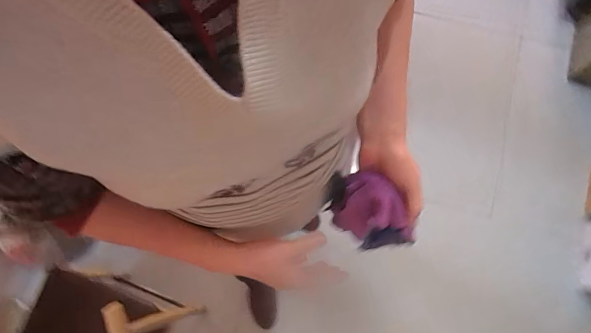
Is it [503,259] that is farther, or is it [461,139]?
[461,139]

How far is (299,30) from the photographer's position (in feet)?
0.913

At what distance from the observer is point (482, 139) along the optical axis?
1657mm

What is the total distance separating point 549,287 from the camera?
143.4 centimetres

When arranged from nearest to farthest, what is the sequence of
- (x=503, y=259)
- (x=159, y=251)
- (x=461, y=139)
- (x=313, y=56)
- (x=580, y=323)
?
(x=313, y=56) < (x=159, y=251) < (x=580, y=323) < (x=503, y=259) < (x=461, y=139)

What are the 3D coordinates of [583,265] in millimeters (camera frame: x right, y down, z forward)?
(1019, 351, 1386)

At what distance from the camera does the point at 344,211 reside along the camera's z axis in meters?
0.559

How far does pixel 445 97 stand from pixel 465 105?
0.094 m

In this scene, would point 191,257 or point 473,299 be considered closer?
point 191,257

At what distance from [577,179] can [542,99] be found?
1.171 ft

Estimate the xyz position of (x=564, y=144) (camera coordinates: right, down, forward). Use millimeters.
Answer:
(1054, -86, 1535)

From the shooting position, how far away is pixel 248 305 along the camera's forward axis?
1.543 metres

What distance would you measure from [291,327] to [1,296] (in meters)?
1.099

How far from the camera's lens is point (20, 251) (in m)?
1.535

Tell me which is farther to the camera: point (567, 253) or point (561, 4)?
point (561, 4)

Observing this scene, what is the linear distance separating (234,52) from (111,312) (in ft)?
2.307

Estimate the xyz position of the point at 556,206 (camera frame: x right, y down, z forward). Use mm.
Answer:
(990, 150, 1485)

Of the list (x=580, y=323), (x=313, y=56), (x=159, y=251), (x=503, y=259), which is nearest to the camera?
(x=313, y=56)

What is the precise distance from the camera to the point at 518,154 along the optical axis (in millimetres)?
1597

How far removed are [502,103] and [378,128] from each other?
1.420m

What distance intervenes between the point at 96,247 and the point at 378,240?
143.4 centimetres

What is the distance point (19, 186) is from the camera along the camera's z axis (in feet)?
1.037

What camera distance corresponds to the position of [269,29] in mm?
266
